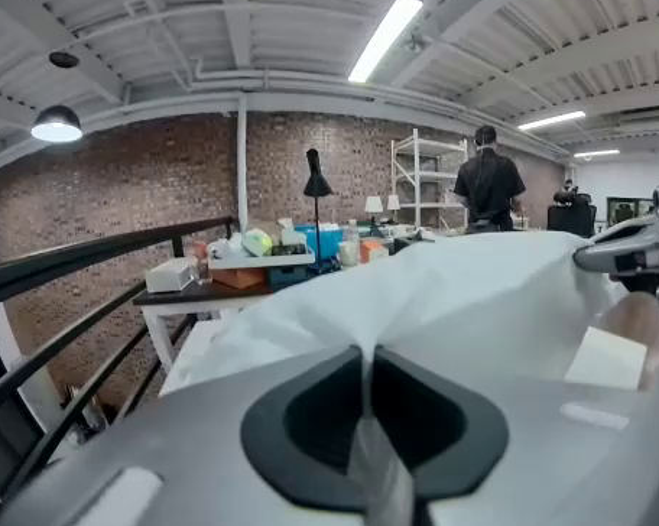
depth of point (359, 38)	1.68 meters
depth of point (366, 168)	2.94 meters
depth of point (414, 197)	3.15 meters
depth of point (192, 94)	2.14 meters
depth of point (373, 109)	2.72 meters
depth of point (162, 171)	2.42 meters
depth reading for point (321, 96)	2.55 meters
